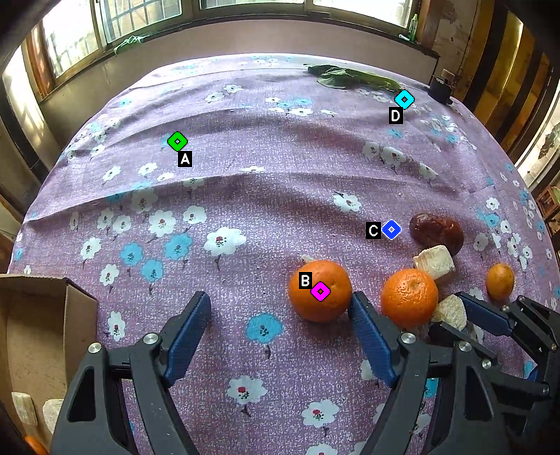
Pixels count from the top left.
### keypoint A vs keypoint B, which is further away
Farther: keypoint A

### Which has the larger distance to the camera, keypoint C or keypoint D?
Keypoint D is further.

